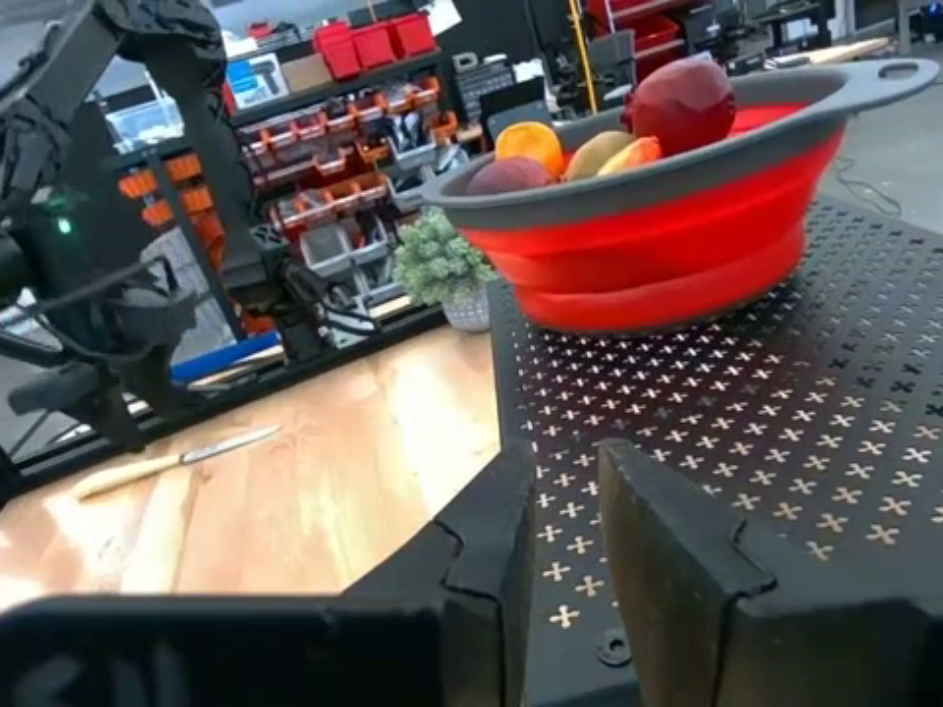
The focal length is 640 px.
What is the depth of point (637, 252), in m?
0.242
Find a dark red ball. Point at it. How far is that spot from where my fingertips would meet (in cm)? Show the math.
Where the fingertips would meet: at (563, 464), depth ≈ 10.9 cm
Dark red ball: at (680, 97), depth ≈ 29.1 cm
Forward = object depth − fingertip depth = 29.1 − 10.9 = 18.2 cm
Right of the fingertips ≈ 7.2 cm
Down from the fingertips ≈ -13.8 cm
Straight-line distance = √(forward² + right² + down²) = √(18.2² + 7.2² + (-13.8)²) = 23.9 cm
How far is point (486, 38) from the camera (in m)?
4.801
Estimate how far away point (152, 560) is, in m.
0.497
